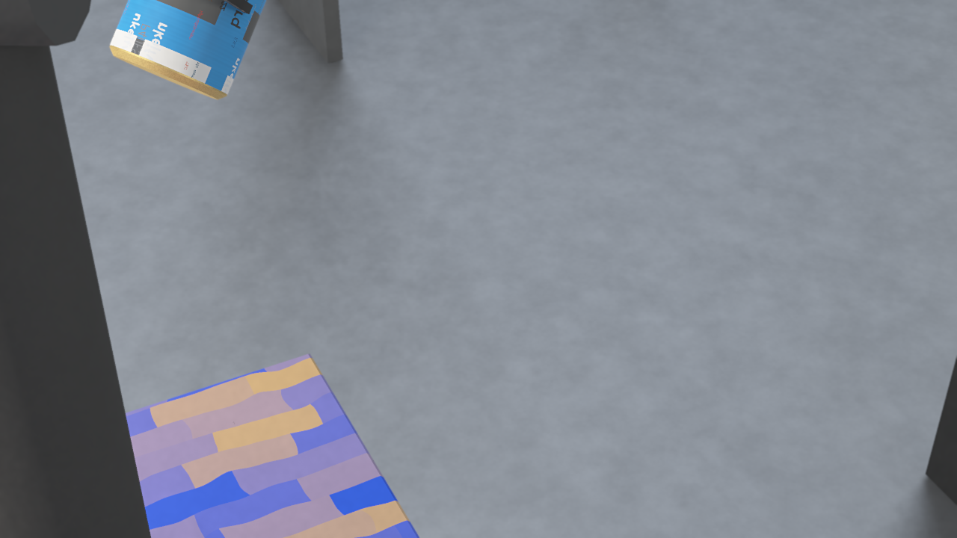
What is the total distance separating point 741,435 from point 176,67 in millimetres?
1492

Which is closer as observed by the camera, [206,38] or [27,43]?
[27,43]

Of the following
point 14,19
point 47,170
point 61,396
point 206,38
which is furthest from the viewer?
point 206,38

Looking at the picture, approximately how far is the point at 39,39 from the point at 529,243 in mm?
2087

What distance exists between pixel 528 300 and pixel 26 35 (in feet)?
6.48

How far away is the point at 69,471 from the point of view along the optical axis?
577 mm

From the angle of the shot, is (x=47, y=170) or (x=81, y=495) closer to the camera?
(x=47, y=170)

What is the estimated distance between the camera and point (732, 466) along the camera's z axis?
6.943 feet

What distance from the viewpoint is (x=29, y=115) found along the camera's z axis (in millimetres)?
493

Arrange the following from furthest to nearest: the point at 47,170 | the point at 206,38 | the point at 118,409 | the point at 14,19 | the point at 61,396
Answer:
1. the point at 206,38
2. the point at 118,409
3. the point at 61,396
4. the point at 47,170
5. the point at 14,19

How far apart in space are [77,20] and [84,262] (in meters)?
0.10

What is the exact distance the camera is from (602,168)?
270.8 centimetres

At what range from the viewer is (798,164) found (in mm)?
2713

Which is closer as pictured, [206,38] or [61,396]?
[61,396]

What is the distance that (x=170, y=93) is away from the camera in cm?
292.8

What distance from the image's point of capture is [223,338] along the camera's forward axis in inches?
92.38

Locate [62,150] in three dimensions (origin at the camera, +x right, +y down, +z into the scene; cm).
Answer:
(-14.8, -4.2, 51.7)

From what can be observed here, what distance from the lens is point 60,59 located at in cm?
303.8

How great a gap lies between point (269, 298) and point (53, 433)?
1.87 metres

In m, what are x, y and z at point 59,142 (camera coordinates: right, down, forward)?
(-0.149, -0.045, 0.514)

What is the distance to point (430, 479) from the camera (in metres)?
2.10

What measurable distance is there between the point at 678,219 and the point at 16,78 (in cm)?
216.2

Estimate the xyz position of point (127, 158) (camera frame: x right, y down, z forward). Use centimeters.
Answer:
(-66.6, -20.9, 275.0)
